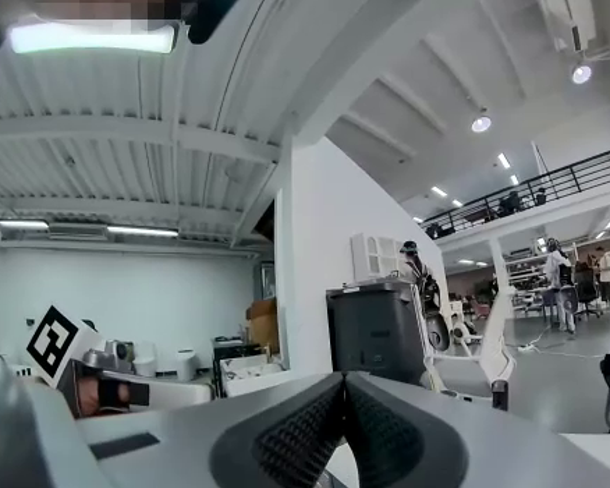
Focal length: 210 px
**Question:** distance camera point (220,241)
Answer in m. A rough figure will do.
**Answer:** about 4.55 m

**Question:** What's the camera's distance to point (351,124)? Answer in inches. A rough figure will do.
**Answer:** about 202 in

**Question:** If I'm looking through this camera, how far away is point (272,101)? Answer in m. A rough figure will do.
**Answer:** about 1.69 m

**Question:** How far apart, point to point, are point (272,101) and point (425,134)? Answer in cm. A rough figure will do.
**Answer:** about 568 cm

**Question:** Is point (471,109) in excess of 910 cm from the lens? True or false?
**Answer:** false

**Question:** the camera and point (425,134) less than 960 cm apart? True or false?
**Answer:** true

